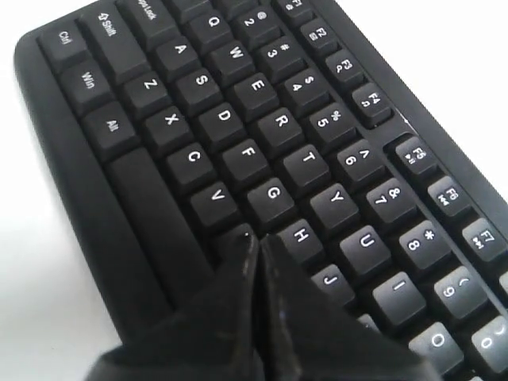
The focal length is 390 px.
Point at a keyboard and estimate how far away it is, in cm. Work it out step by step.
Location: (198, 123)
Edges: (59, 190), (494, 190)
Apparent size = 494 - 59 = 435 px
Real size ~ 16.7 cm
Distance = focal length * real size / apparent size = 390 * 16.7 / 435 = 15.0 cm
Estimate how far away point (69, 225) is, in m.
0.161
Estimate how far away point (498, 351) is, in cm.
12.7
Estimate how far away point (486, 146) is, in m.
0.176
